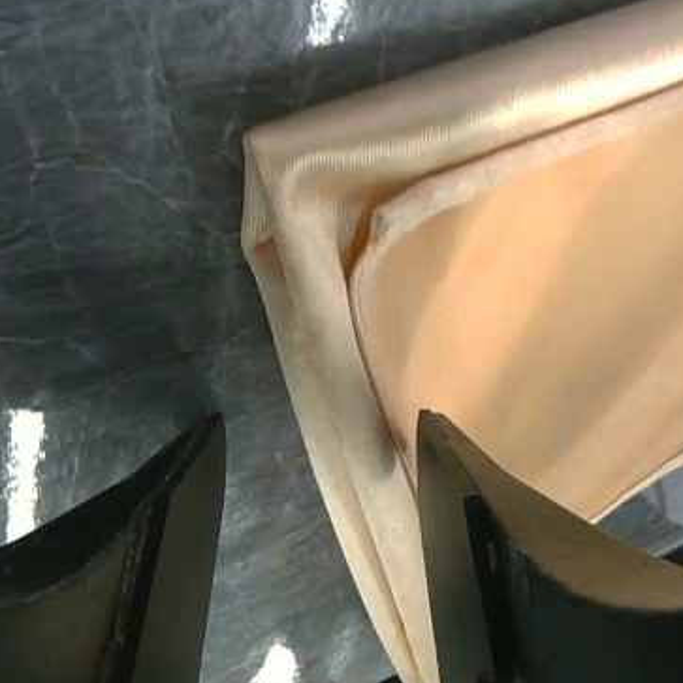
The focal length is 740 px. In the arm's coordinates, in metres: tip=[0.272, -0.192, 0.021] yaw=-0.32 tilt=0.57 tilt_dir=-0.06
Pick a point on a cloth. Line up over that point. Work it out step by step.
Cloth: pixel (555, 238)
Going straight down, the gripper lands at: (318, 431)
Offset right in the image ~ 0.066 m
Offset up in the image ~ 0.020 m
Image right, in the arm's axes = (cos(yaw), sin(yaw)) = (cos(-0.32), sin(-0.32)) = (0.949, -0.315)
Image up, in the arm's axes = (-sin(yaw), cos(yaw)) = (0.315, 0.949)
Move = offset right * image right + offset up * image up = 0.066 * (0.949, -0.315) + 0.020 * (0.315, 0.949) = (0.069, -0.002) m
Goal = tip + move = (0.272, -0.192) + (0.069, -0.002) = (0.341, -0.194) m
Distance to move = sqrt(0.069**2 + (-0.002)**2) = 0.069 m
Lined up already (within 0.02 m)? 0.069 >= 0.02, so no
